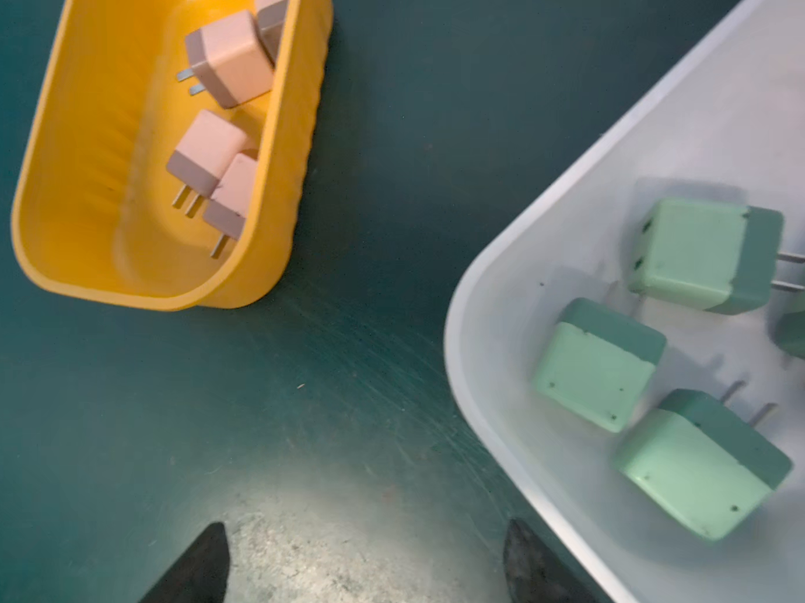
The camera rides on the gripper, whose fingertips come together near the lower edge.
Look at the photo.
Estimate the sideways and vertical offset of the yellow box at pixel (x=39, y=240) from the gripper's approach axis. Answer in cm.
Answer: 19.9 left and 2.8 up
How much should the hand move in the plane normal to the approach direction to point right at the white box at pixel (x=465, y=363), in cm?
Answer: 3.8 right and 0.6 up
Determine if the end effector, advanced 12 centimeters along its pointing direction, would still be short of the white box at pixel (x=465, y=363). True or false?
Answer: false
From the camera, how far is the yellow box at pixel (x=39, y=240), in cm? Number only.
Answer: 23.8
